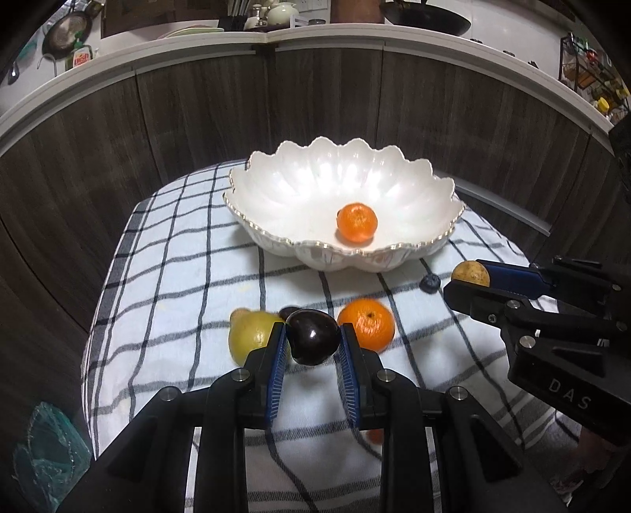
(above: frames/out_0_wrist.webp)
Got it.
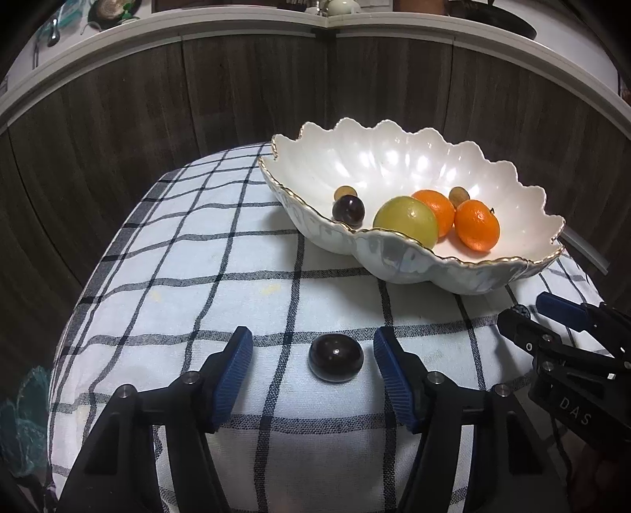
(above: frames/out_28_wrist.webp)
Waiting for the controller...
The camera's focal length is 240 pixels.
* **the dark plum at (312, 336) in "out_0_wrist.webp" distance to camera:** 10.8 centimetres
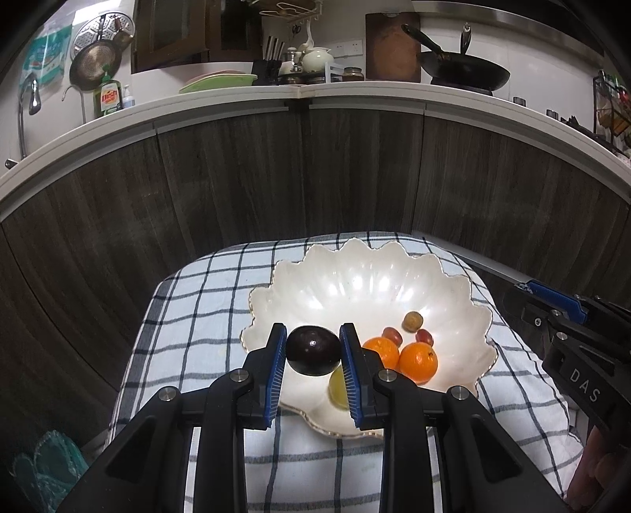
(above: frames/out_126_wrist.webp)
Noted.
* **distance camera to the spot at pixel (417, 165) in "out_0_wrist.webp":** 31.5 centimetres
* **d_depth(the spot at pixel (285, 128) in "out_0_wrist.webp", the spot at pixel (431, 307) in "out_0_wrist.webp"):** 50.4 centimetres
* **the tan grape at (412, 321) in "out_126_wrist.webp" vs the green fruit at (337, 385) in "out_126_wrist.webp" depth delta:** 7.8 centimetres
